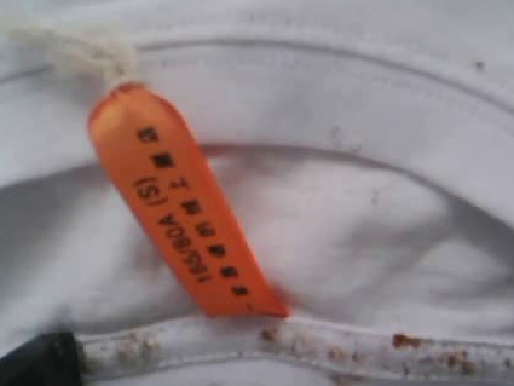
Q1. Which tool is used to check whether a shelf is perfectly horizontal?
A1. A spirit level

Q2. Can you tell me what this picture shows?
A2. A blurry close-up shows an orange fabric tag with dark characters and a frayed pale tuft at one end, lying on white cloth with reddish-brown spots, with something black at the lower left corner.

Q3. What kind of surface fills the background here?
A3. It is white cloth with seams, folds and some brownish stains.

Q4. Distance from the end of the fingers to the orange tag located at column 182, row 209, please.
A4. 4.5 centimeters away.

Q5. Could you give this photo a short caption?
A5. An orange label with dark printing rests on stained white fabric.

